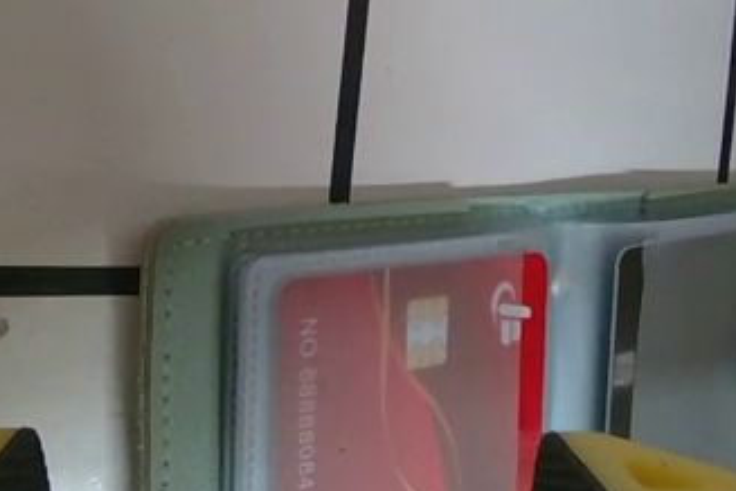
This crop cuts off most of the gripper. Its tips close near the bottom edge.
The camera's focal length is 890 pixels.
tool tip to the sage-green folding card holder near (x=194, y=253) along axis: 3.6 cm
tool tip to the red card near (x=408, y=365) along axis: 3.9 cm
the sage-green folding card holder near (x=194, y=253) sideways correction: Left 1.3 cm
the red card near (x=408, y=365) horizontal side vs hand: Right
